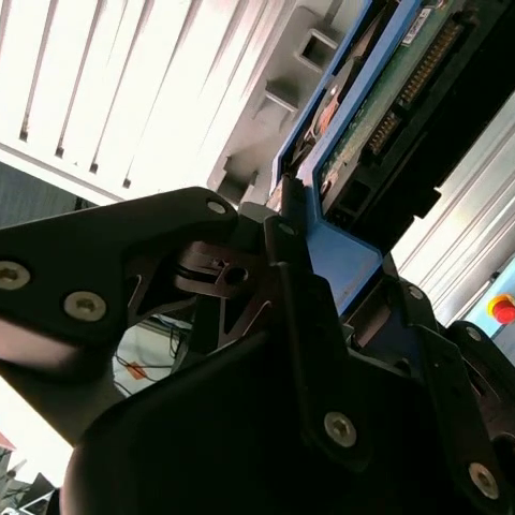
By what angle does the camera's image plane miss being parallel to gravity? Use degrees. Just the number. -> 58
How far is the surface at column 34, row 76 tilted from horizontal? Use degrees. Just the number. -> 0
